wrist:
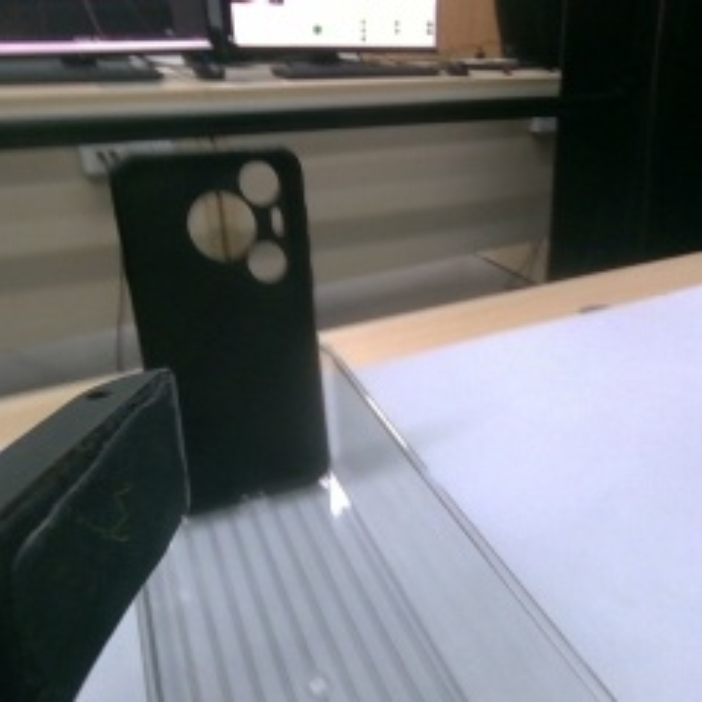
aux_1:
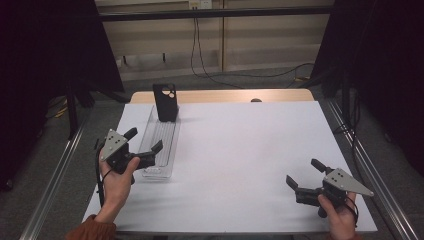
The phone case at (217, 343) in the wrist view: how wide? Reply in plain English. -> Just about 7.8 centimetres.
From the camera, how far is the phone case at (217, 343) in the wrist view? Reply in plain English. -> 28.9 centimetres, roughly.
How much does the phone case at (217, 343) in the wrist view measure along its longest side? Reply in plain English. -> About 16.7 centimetres.
